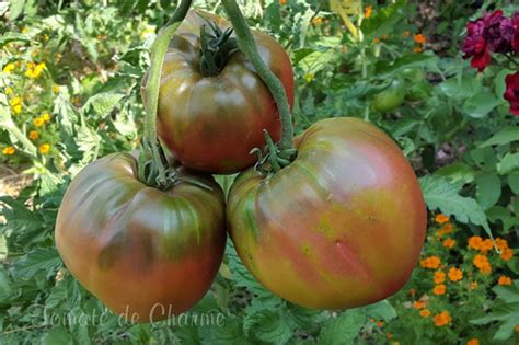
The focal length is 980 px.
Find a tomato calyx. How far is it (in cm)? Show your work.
Location: (216, 48)
Opposite edges: (210, 76), (219, 27)
Apparent size = √((219 − 210)² + (76 − 27)²) = 50 px
Actual size ≈ 2.5 cm
Distance from the camera = focal length × actual size ÷ apparent size = 980 × 2.5 ÷ 50 = 49.0 cm
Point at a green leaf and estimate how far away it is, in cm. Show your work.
Location: (452, 200)
Opposite edges: (419, 179), (491, 232)
Apparent size = √((491 − 419)² + (232 − 179)²) = 89 px
Actual size ≈ 6.0 cm
Distance from the camera = focal length × actual size ÷ apparent size = 980 × 6.0 ÷ 89 = 66.1 cm
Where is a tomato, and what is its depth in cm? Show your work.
Location: (332, 218)
Opposite edges: (242, 260), (415, 176)
Apparent size = √((415 − 242)² + (260 − 176)²) = 192 px
Actual size ≈ 9.2 cm
Distance from the camera = focal length × actual size ÷ apparent size = 980 × 9.2 ÷ 192 = 47.0 cm
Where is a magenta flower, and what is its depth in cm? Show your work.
Location: (476, 45)
Opposite edges: (474, 21), (480, 71)
Apparent size = √((480 − 474)² + (71 − 21)²) = 50 px
Actual size ≈ 4.1 cm
Distance from the camera = focal length × actual size ÷ apparent size = 980 × 4.1 ÷ 50 = 80.4 cm
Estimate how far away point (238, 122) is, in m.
0.483
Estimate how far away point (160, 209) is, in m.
0.471
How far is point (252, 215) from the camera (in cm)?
46.9
